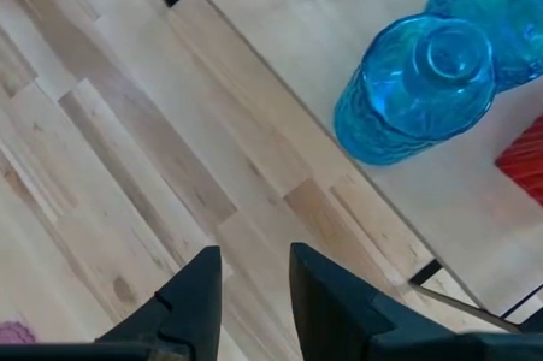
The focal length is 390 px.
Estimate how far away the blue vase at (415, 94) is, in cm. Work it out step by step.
True size ≈ 5.8 cm
Edge pixels: (385, 30), (438, 142)
Apparent size = √((438 − 385)² + (142 − 30)²) = 124 px
Depth = focal length × true size ÷ apparent size = 390 × 5.8 ÷ 124 = 18.2 cm
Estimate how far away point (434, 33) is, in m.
0.17
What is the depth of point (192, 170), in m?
0.43
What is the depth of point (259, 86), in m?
0.43
